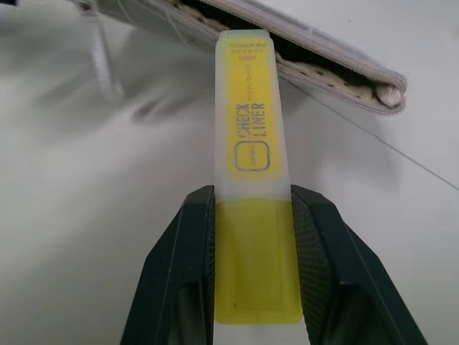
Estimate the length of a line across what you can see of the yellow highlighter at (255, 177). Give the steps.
Actual size ≈ 2.4 cm
Opposite edges: (216, 177), (288, 177)
Size in the image = 288 - 216 = 72 px
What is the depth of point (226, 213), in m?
0.09
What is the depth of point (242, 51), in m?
0.12
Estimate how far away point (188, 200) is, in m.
0.08
